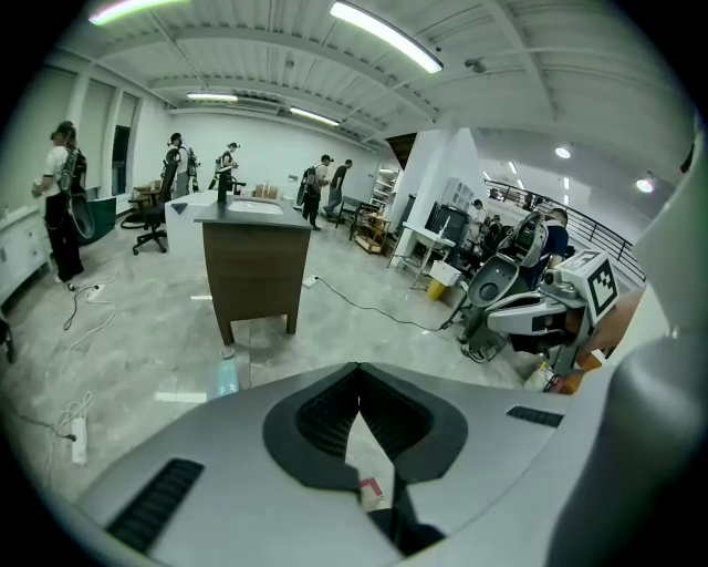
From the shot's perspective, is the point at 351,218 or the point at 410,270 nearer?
the point at 410,270

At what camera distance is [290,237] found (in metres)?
0.719

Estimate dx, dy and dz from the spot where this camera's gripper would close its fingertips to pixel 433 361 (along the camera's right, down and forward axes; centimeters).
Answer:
(61.8, 58.9, 111.2)

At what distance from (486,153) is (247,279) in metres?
6.018

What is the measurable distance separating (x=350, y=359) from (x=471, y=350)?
3.958 ft

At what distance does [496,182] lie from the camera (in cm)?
431.3

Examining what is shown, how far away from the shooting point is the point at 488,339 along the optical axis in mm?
1286

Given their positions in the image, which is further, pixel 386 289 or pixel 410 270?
pixel 410 270

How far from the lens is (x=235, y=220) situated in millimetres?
526

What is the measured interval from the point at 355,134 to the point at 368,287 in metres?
4.980

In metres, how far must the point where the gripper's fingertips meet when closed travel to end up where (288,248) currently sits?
0.744

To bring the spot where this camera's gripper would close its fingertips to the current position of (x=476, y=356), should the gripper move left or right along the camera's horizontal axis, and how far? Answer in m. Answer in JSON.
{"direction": "right", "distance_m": 1.156}

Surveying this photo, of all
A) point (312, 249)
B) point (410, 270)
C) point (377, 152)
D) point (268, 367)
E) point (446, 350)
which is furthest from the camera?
point (377, 152)

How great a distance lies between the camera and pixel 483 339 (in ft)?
4.222

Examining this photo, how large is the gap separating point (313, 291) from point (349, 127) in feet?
16.342

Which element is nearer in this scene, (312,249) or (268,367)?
(268,367)

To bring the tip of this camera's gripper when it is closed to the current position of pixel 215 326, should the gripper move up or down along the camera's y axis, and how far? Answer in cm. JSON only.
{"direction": "down", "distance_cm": 23.0}

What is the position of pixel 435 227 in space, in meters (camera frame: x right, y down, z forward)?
(1.406, -0.991, 2.739)

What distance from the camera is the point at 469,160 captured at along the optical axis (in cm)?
302.8

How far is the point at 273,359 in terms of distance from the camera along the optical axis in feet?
2.871

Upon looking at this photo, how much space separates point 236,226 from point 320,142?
517.3cm

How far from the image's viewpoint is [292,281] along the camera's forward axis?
860 mm

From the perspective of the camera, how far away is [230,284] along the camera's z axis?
673 millimetres

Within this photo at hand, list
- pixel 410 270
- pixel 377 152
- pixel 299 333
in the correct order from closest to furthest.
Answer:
pixel 299 333
pixel 410 270
pixel 377 152

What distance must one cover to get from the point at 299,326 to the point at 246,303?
18.17 inches

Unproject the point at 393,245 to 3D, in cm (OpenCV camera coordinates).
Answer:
(73.4, -75.4, 323.8)

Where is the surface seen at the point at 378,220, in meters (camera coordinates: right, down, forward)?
(0.438, -1.210, 3.120)
